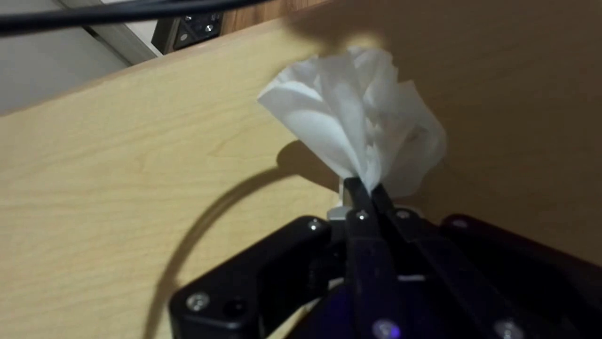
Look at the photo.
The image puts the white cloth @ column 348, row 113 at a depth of 6.0 inches.
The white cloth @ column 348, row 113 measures 2.1 inches across.
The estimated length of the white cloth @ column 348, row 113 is 3.0 inches.
